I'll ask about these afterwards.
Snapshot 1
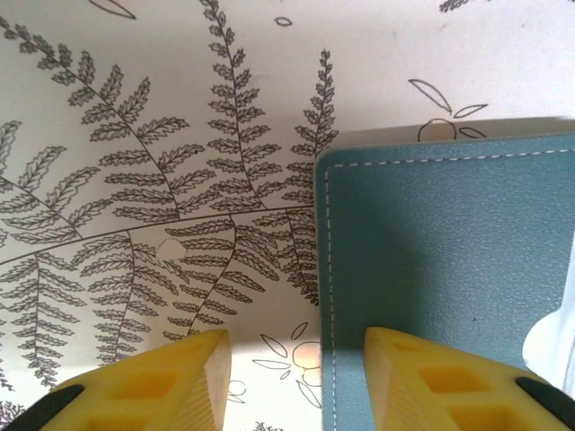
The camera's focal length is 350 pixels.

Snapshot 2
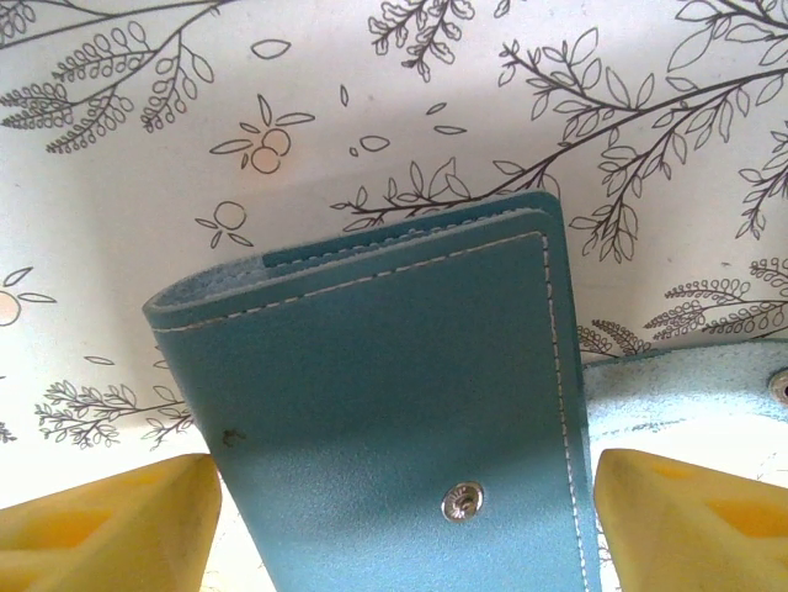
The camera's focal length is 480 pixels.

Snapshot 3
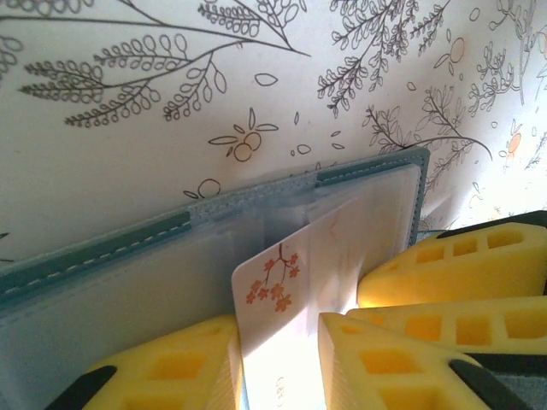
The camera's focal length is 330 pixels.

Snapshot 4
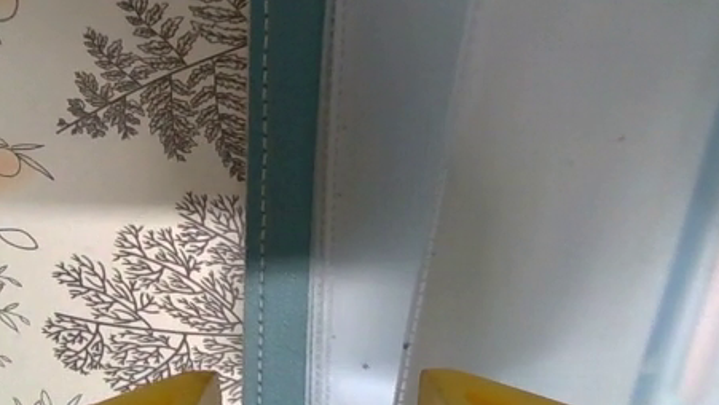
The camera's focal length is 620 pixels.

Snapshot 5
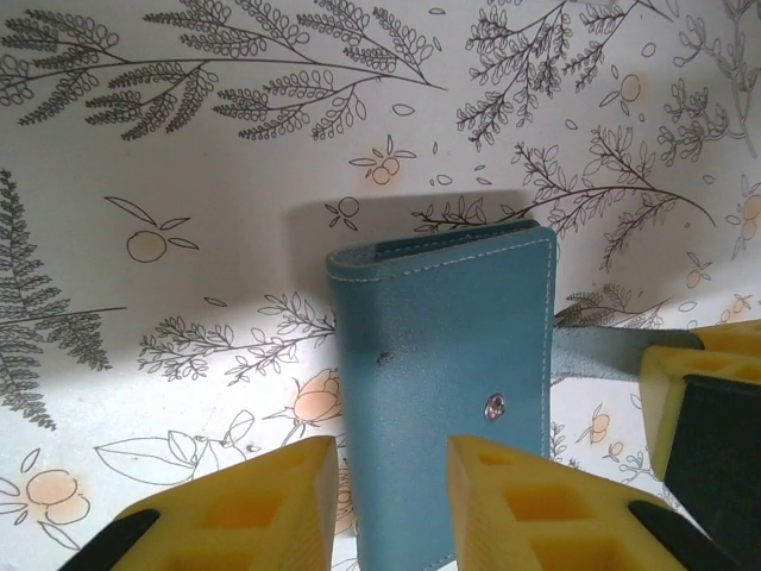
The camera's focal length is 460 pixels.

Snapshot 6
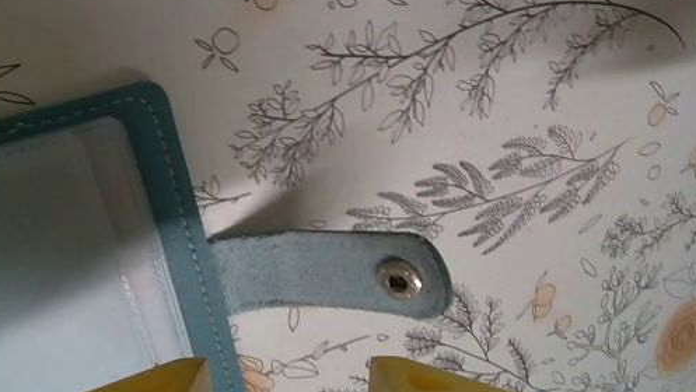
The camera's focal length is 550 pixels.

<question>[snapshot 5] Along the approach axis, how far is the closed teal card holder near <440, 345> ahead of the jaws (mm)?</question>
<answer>37</answer>
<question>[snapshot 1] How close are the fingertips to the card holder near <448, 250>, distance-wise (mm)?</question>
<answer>46</answer>
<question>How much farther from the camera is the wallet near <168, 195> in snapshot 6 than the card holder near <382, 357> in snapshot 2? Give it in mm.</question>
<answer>38</answer>
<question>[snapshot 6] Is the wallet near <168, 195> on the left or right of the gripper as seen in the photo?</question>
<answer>left</answer>
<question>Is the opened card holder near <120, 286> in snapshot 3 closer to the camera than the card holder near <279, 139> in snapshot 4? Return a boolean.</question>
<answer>true</answer>
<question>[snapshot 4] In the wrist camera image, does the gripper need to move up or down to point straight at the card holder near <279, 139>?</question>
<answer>up</answer>
